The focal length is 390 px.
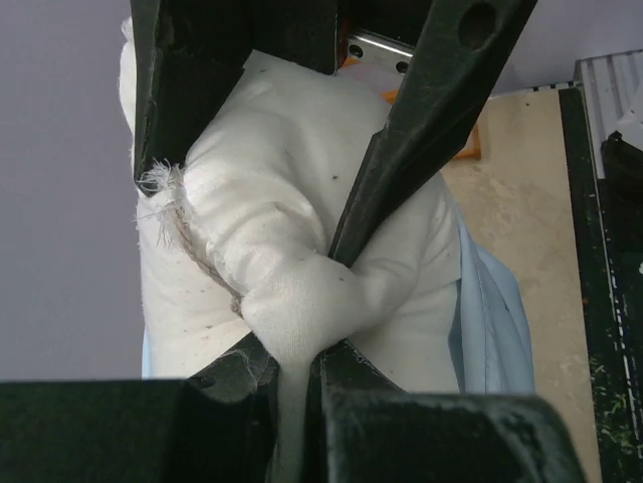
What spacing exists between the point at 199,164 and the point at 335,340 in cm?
6.9

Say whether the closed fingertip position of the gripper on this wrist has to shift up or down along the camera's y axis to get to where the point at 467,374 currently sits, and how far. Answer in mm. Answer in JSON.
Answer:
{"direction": "down", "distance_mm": 25}

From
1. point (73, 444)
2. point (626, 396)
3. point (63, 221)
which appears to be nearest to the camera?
point (73, 444)

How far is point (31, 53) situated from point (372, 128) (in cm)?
63.9

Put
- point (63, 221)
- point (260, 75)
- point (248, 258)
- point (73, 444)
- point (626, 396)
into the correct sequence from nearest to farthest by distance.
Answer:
point (73, 444)
point (248, 258)
point (260, 75)
point (626, 396)
point (63, 221)

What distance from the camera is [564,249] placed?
23.38 inches

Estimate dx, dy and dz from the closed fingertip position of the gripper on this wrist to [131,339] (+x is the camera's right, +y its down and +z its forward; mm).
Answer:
(-339, 143, 541)

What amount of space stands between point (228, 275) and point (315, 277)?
0.093 feet

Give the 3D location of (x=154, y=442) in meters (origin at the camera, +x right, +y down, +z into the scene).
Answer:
(-0.013, 0.015, 0.030)

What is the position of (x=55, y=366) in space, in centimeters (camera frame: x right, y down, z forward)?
(-40.1, 18.0, 57.1)

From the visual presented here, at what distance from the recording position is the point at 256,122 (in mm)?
134

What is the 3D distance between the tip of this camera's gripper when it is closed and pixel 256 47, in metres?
0.104

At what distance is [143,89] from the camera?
0.394 feet

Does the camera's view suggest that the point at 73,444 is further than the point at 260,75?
No

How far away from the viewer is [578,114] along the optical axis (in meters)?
0.693

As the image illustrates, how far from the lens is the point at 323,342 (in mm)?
96

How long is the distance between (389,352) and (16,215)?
1.973ft

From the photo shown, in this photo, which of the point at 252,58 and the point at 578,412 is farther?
the point at 578,412

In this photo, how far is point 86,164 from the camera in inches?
24.47

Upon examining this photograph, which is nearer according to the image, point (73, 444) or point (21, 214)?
point (73, 444)

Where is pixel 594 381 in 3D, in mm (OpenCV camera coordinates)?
(351, 179, 506)

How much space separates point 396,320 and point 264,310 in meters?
0.054

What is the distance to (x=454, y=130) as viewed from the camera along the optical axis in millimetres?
109

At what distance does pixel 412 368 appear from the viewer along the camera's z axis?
0.442 feet

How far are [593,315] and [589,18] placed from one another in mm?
503

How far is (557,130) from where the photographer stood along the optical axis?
0.691 metres

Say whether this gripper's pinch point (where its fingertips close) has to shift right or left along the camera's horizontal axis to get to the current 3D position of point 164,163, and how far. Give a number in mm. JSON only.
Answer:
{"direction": "left", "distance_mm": 47}
